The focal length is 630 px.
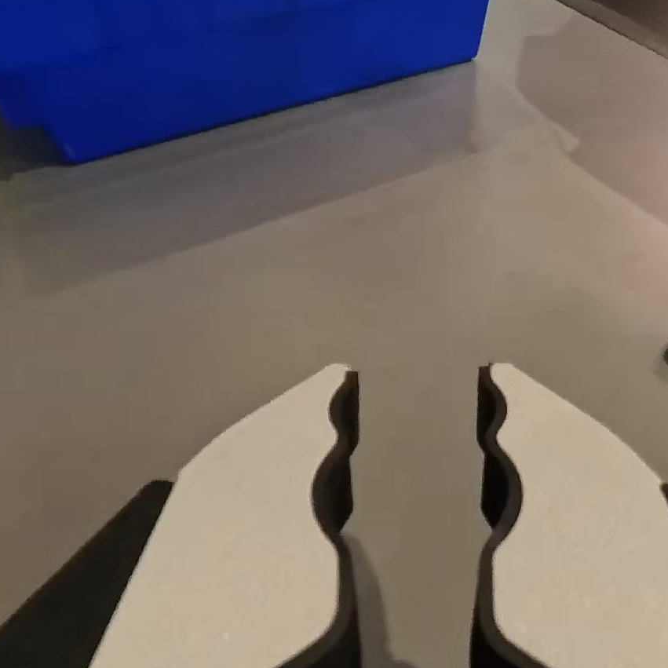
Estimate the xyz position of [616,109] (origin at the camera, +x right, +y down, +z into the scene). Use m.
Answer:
(0.178, -0.136, 0.393)

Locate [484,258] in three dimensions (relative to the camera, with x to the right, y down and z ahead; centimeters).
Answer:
(7.3, -3.3, 29.7)

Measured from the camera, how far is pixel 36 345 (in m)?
0.27

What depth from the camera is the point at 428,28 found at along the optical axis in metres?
0.41

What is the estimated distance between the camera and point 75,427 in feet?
0.79

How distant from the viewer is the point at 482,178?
0.34 m

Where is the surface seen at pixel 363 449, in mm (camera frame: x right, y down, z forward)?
(12, 43, 224)

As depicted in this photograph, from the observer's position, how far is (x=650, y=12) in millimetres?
495

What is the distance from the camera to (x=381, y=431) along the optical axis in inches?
9.05

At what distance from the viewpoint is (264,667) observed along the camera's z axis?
0.07m

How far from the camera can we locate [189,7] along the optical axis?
336 millimetres

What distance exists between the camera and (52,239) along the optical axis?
0.32 m
